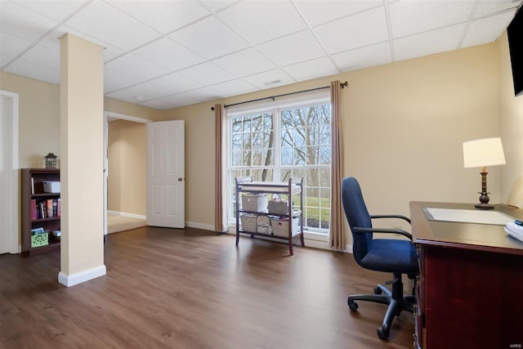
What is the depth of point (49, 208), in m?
3.43
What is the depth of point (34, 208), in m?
3.27
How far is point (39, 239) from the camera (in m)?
3.30
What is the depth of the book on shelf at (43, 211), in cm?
338.1
